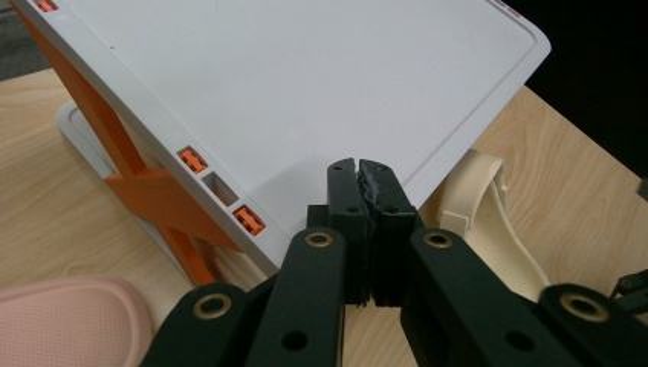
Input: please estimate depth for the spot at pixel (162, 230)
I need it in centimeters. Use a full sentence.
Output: Seen from the camera, the spot at pixel (162, 230) lies at a depth of 18.8 centimeters.
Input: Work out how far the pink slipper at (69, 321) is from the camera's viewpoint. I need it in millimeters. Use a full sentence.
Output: The pink slipper at (69, 321) has a depth from the camera of 193 millimeters.
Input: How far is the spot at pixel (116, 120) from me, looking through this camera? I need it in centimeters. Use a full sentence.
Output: Measured from the camera, the spot at pixel (116, 120) is 14.6 centimeters away.
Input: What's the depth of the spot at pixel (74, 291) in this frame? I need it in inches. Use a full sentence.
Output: The estimated depth of the spot at pixel (74, 291) from the camera is 7.8 inches.
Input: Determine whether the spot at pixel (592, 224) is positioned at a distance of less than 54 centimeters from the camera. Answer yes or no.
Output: Yes
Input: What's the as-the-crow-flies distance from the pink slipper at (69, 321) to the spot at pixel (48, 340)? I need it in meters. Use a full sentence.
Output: The 3D distance between the pink slipper at (69, 321) and the spot at pixel (48, 340) comes to 0.012 meters.
